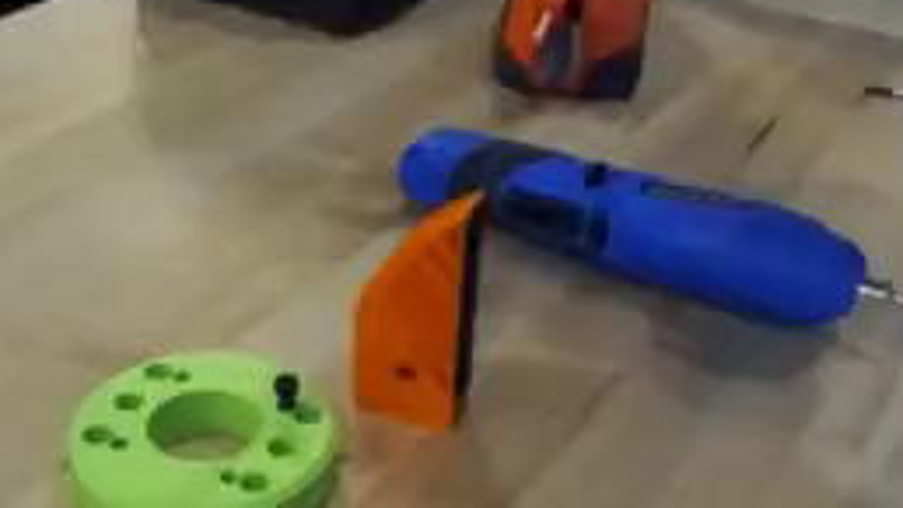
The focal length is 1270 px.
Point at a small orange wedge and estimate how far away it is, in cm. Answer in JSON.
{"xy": [418, 317], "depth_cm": 43.7}
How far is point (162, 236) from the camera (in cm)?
55.9
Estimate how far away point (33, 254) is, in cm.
53.9
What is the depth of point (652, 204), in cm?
52.2
